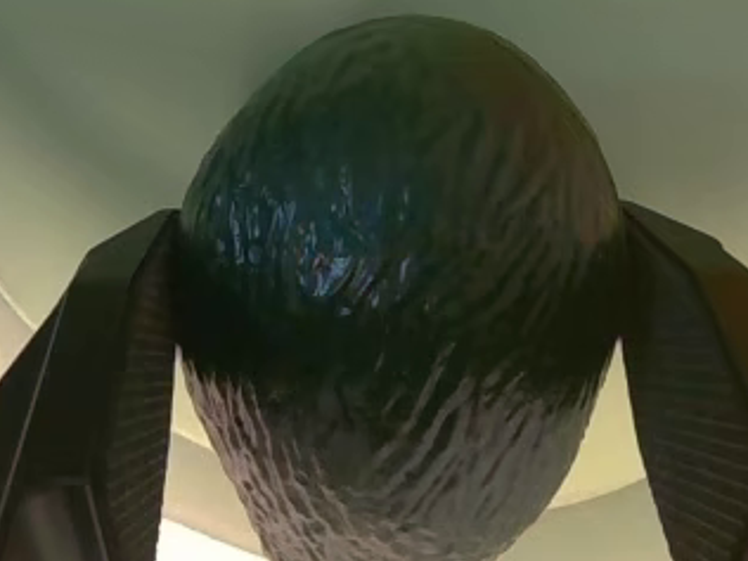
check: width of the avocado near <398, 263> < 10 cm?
Yes

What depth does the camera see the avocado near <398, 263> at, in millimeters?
98

